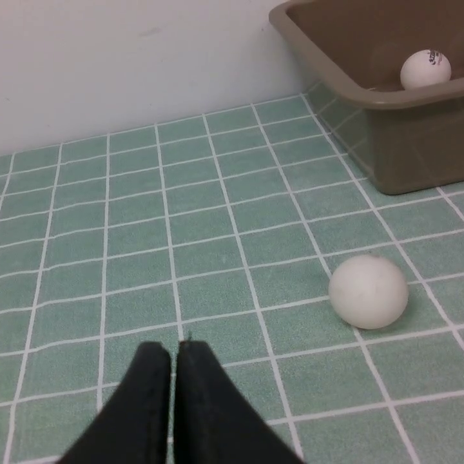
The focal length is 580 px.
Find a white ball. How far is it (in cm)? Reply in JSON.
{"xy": [367, 282], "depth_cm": 30.4}
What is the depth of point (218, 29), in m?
0.512
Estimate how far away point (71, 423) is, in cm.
30.0
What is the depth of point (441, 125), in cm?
36.0
